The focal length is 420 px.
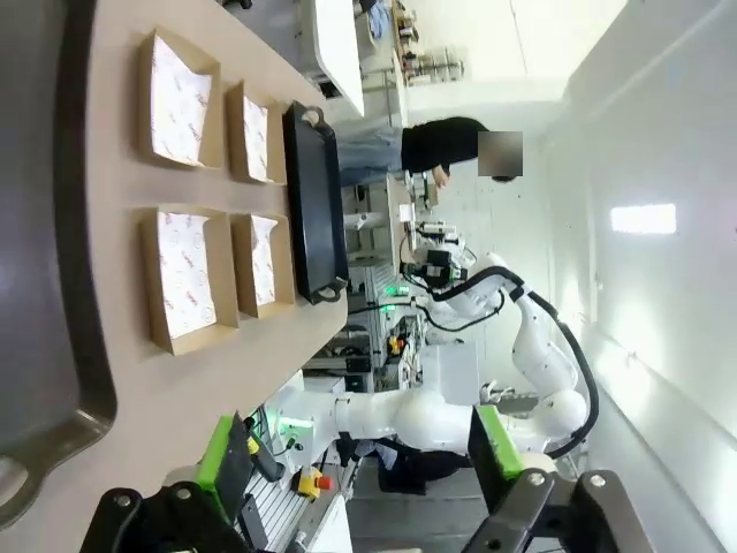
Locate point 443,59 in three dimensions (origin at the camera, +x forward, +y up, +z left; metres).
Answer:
(4.317, 2.580, -0.881)

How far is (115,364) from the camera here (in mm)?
317

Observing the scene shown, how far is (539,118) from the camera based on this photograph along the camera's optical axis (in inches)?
164.62

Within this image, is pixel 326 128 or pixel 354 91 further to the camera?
pixel 354 91

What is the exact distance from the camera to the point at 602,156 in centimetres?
322.7

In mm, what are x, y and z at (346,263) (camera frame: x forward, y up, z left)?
(1016, 45, 53)

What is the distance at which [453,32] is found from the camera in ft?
13.85

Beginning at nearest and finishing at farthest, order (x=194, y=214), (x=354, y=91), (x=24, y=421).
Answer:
1. (x=24, y=421)
2. (x=194, y=214)
3. (x=354, y=91)

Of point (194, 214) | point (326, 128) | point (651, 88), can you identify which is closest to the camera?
point (194, 214)

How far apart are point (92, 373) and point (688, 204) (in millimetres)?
2908

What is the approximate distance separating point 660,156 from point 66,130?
315.2 cm

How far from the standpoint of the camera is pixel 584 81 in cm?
334.9

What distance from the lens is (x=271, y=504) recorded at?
0.86 m

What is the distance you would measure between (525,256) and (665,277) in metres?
2.23

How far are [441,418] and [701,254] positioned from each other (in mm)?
2182

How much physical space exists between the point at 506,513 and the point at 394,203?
255.8cm

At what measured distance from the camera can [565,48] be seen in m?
3.80

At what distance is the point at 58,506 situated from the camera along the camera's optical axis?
21.9cm

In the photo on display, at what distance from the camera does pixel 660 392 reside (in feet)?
7.78

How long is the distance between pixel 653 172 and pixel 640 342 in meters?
1.29

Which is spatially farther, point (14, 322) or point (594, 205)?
point (594, 205)

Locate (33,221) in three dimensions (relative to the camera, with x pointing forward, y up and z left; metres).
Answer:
(0.233, 0.044, 0.244)
